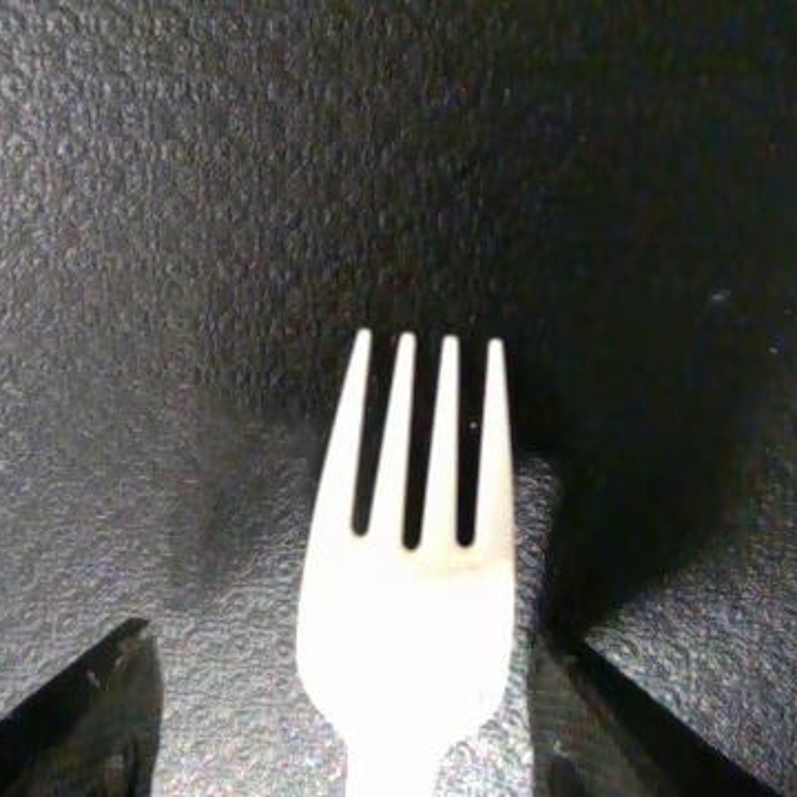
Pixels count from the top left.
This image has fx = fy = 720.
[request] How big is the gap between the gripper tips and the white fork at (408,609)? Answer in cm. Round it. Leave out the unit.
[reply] 2
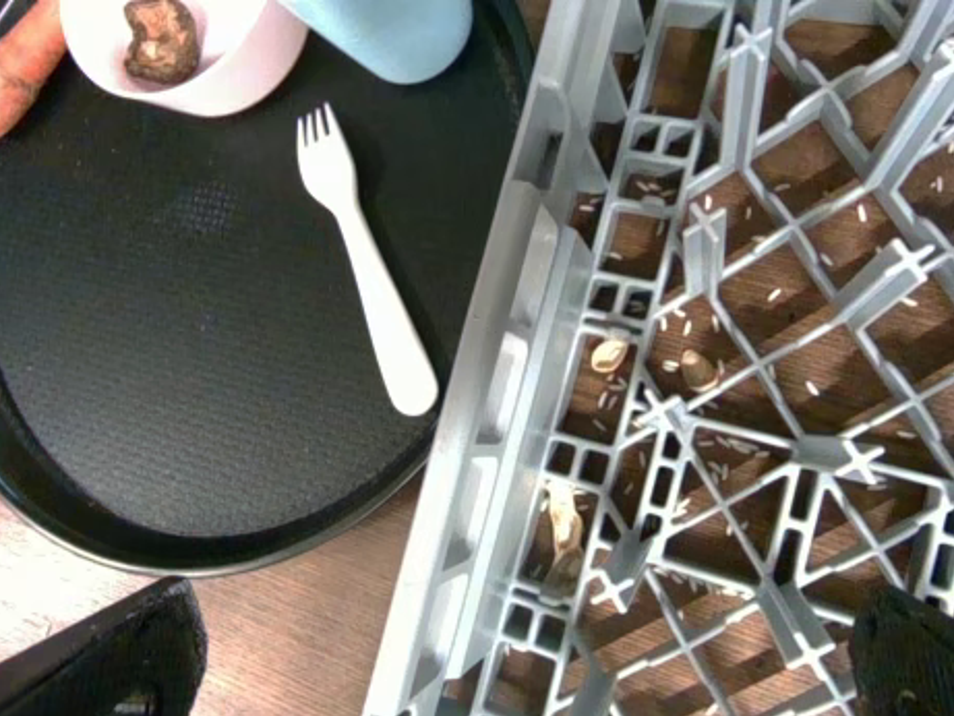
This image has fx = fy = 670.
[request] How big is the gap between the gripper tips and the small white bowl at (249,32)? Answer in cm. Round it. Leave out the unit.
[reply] 30
